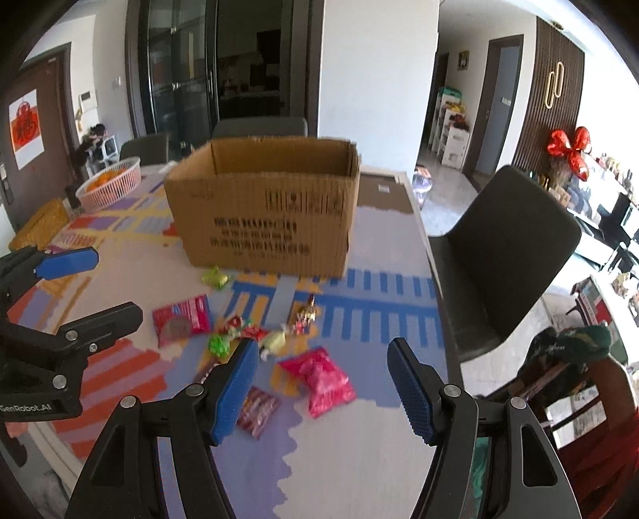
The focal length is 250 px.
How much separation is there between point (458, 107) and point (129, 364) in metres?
4.196

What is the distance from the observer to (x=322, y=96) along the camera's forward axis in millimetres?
1094

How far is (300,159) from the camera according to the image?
348mm

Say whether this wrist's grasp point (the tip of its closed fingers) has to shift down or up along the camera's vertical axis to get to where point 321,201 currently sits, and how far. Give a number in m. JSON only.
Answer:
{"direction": "up", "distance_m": 0.111}

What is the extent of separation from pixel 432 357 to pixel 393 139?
1317mm

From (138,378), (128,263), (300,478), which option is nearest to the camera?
(300,478)

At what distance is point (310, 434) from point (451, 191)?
110.38 inches

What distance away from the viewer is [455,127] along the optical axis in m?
2.580

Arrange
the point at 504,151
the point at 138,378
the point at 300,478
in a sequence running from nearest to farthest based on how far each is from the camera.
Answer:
1. the point at 300,478
2. the point at 138,378
3. the point at 504,151

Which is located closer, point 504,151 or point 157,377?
point 157,377

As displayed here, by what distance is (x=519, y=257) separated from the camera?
0.472 m

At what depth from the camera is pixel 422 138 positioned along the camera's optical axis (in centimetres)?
353.7

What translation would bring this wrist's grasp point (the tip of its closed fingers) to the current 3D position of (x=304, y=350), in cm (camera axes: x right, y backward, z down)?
(-2.1, -13.1, 4.6)

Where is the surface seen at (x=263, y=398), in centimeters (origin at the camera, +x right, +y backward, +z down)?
(-5.7, -21.0, 11.8)

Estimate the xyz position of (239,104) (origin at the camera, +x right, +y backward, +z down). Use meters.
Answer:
(-1.205, -2.770, -2.445)

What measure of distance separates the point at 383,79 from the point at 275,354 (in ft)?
4.512

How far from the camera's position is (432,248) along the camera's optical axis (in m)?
0.755

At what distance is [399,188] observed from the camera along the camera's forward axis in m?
0.564

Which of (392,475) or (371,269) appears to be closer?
(392,475)

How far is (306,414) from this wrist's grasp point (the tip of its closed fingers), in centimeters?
12.9

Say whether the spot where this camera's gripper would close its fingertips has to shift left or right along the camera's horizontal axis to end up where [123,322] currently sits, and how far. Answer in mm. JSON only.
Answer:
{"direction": "left", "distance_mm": 108}

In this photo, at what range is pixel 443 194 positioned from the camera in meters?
2.265

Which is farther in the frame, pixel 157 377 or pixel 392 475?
pixel 157 377

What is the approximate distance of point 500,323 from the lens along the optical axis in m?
0.516

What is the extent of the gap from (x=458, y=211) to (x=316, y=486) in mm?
2402

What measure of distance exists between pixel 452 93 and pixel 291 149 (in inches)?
158.53

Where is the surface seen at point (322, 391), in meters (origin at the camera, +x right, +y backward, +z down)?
(0.000, -0.203, 0.104)
